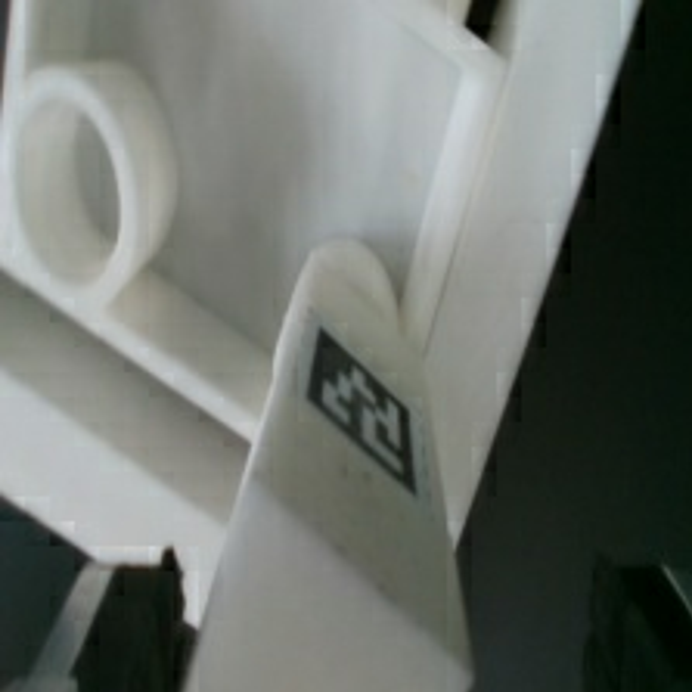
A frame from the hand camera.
The 3D distance between the spot at (653, 41) and the spot at (473, 420) comes to three inches.
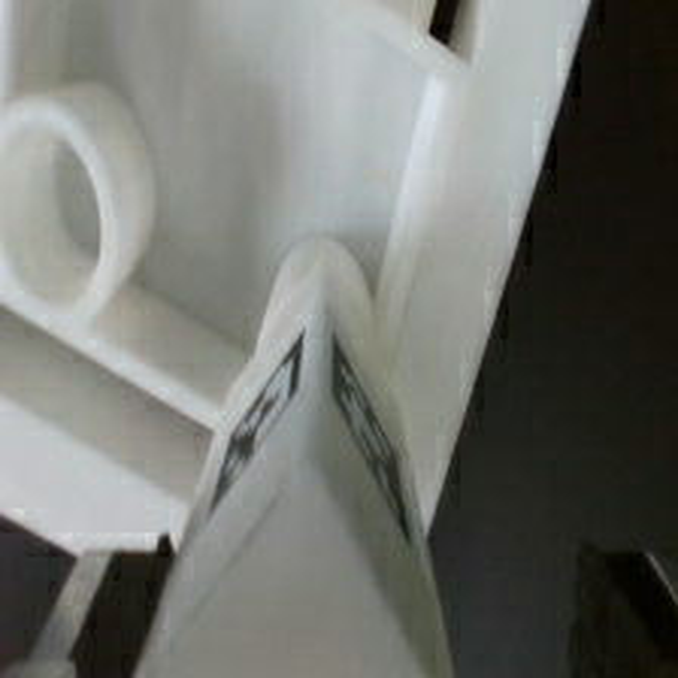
The 3D distance between the spot at (513, 361) and the spot at (646, 597) comes to three inches.
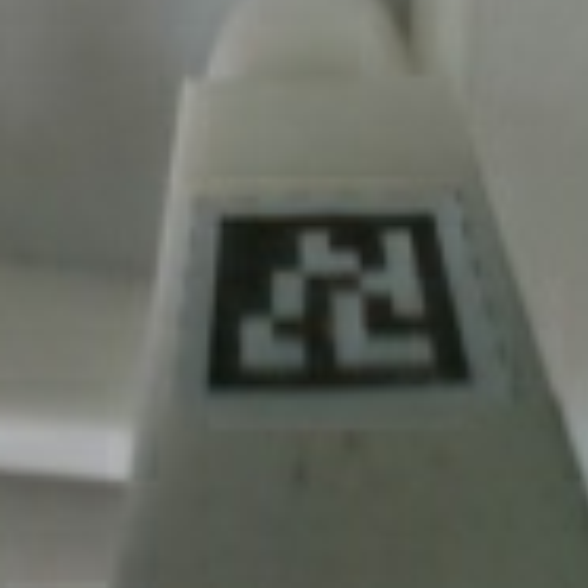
The 3D distance between the spot at (47, 382) and the spot at (237, 205) comes to two inches.
